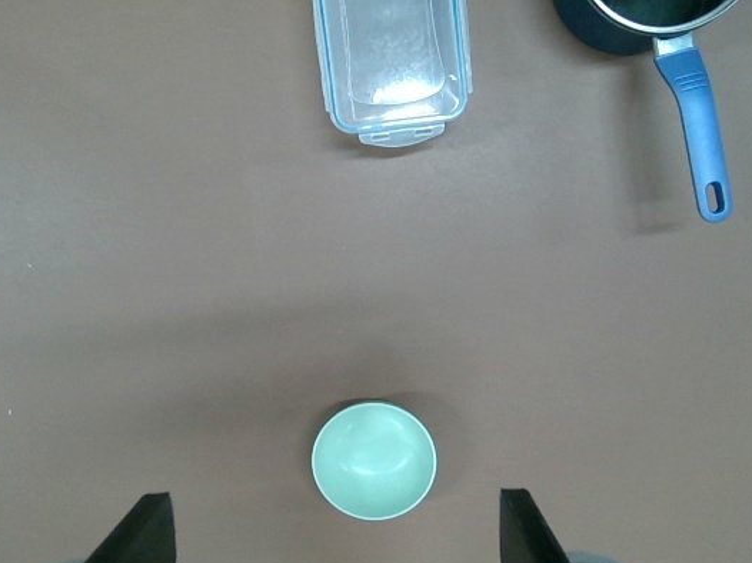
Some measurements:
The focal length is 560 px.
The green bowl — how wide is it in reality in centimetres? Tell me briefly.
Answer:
The green bowl: about 13.7 centimetres.
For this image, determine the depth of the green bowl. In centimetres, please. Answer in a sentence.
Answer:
Its depth is about 64.3 centimetres.
